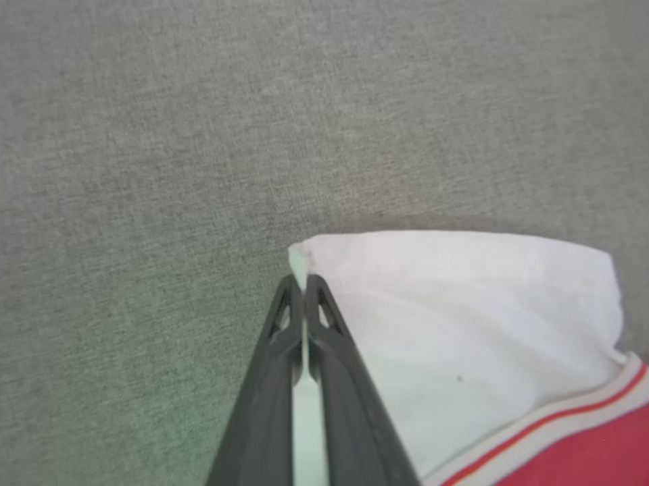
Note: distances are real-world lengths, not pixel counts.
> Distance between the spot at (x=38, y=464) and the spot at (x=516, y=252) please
roughly 211 millimetres
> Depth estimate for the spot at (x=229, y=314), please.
roughly 133 millimetres
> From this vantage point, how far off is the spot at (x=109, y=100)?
roughly 130 millimetres
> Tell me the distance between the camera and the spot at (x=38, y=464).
roughly 119 millimetres
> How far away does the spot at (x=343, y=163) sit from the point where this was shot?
roughly 146 millimetres
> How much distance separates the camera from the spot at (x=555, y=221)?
roughly 160 millimetres
